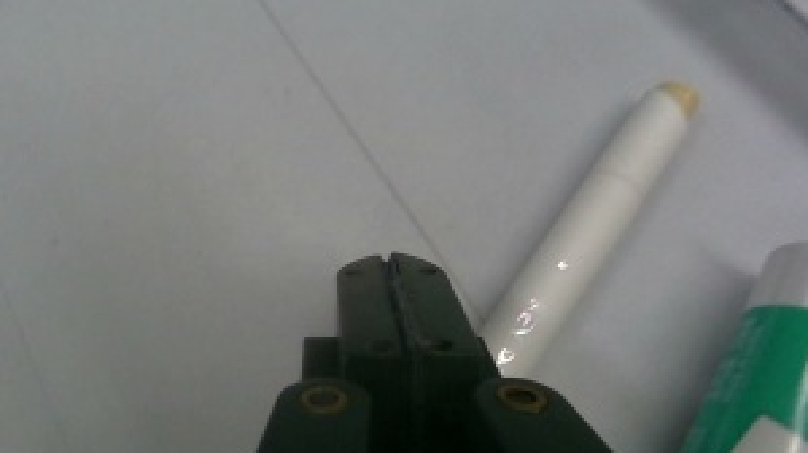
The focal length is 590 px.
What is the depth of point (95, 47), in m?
0.160
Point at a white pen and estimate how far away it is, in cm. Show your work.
Pixel: (585, 233)
Edges: (563, 207), (614, 242)
Apparent span = √((614 - 563)² + (242 - 207)²) = 62 px
True span ≈ 1.3 cm
Distance from the camera = focal length × true span / apparent span = 590 × 1.3 / 62 = 12.4 cm
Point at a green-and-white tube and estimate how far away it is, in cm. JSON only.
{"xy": [798, 381], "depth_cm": 9.5}
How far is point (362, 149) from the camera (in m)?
0.143
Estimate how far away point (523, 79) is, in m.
0.144
